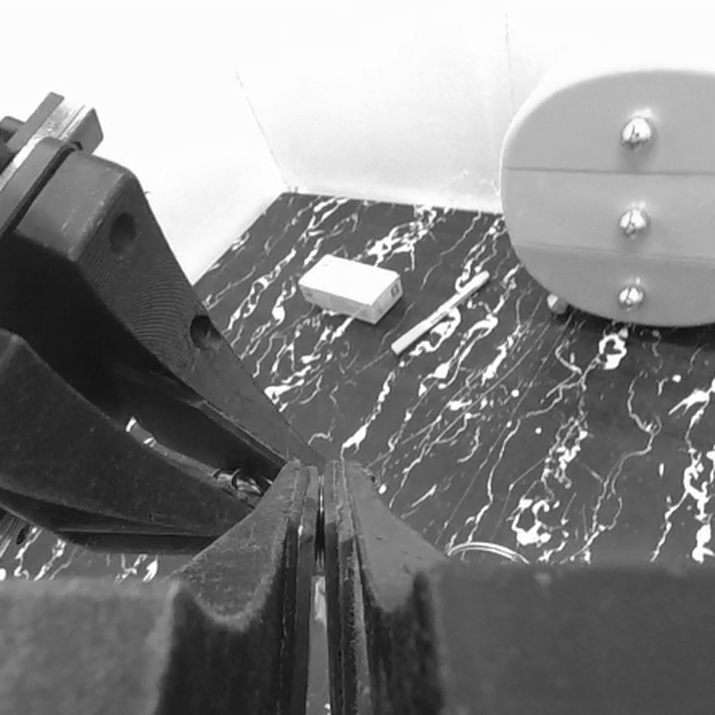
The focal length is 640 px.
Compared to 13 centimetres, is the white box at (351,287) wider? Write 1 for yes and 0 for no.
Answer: 0
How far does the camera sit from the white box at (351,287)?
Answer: 71.6 centimetres.
